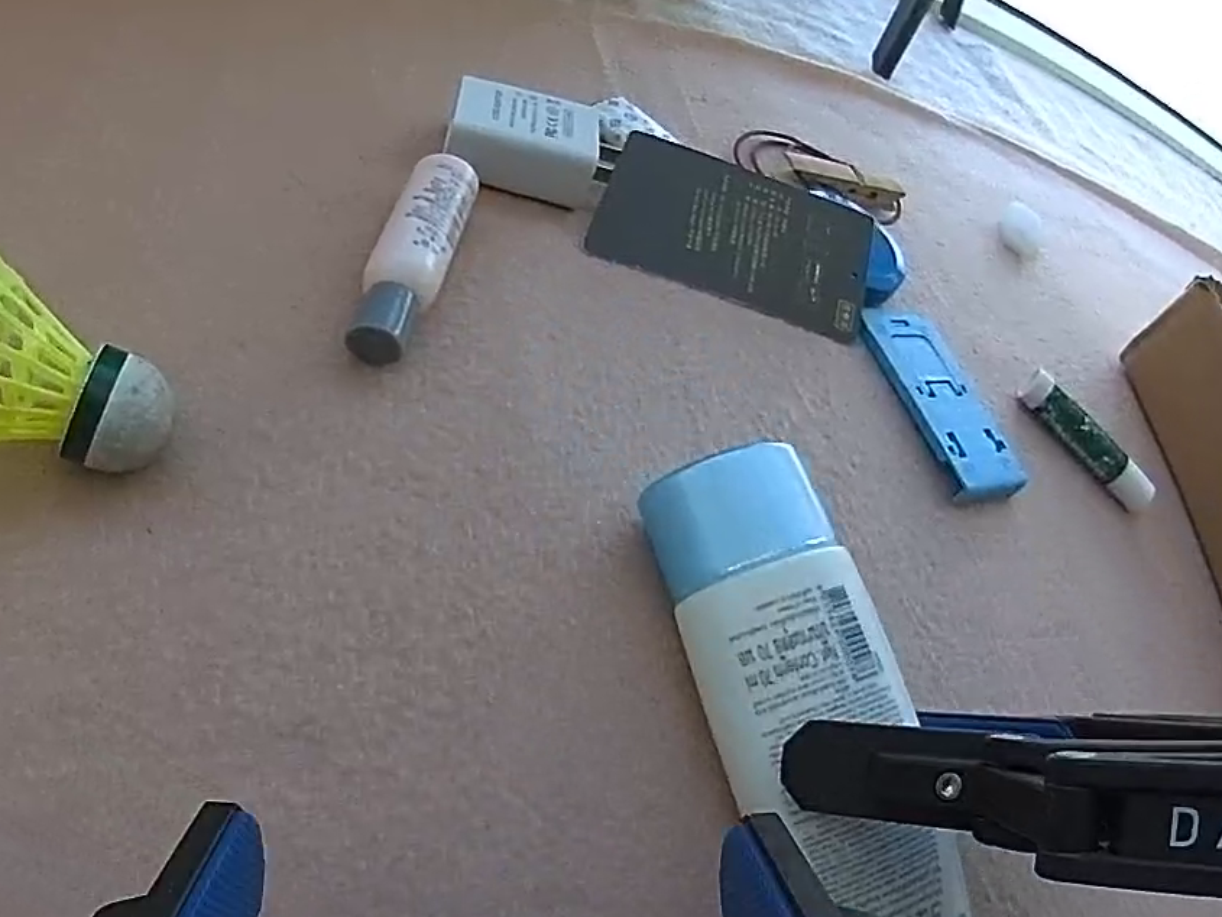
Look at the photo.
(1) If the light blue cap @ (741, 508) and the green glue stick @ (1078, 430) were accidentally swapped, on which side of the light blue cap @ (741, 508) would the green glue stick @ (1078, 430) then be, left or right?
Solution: Left
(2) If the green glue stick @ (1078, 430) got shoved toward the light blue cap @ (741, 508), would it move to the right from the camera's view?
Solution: No
